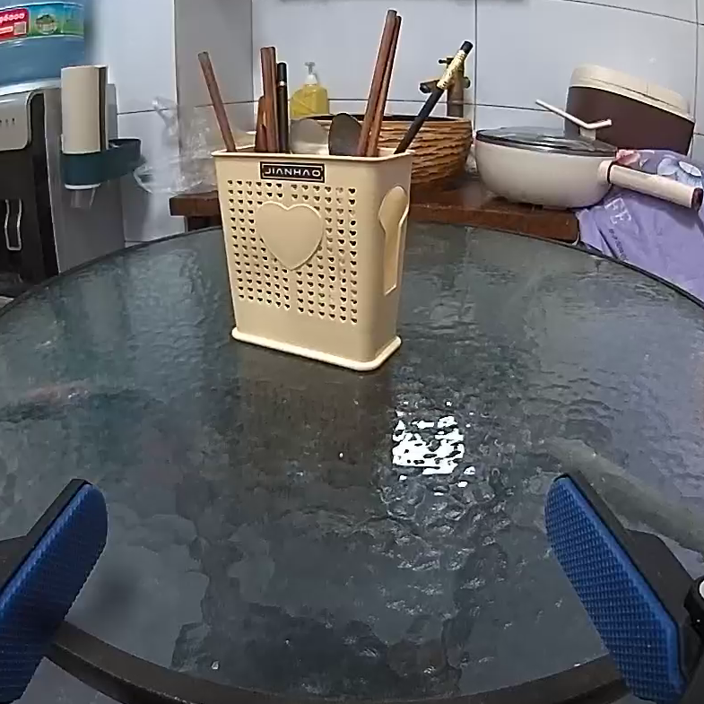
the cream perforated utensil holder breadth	136 millimeters
